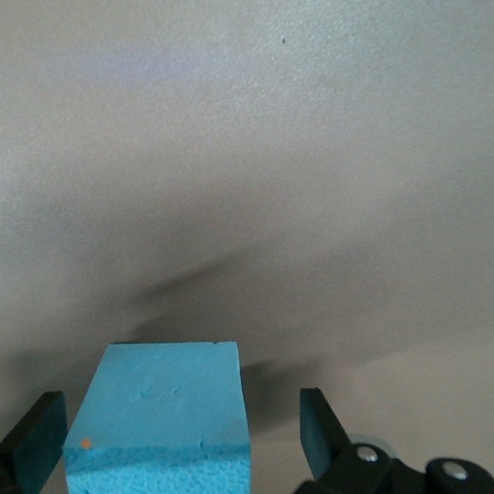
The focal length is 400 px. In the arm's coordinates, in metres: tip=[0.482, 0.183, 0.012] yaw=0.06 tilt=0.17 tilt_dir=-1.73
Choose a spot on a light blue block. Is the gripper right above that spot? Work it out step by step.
Light blue block: at (161, 422)
Going straight down, the gripper lands at: (184, 393)
Error right in the picture ≈ -0.004 m
Error up in the picture ≈ 0.013 m, after correcting for the viewing angle (in raw pixels, the point is below the landing spot)
Picture right, in the arm's axes = (cos(yaw), sin(yaw)) = (cos(0.06), sin(0.06)) = (0.998, 0.060)
Picture up, in the arm's axes = (-sin(yaw), cos(yaw)) = (-0.060, 0.998)
Move = error right * picture right + error up * picture up = -0.004 * (0.998, 0.060) + 0.013 * (-0.060, 0.998) = (-0.005, 0.013) m
Target = tip + move = (0.482, 0.183) + (-0.005, 0.013) = (0.477, 0.196) m
Length of the move = sqrt((-0.005)^2 + 0.013^2) = 0.014 m
Lined up (within 0.02 m)? 0.014 < 0.02, so yes
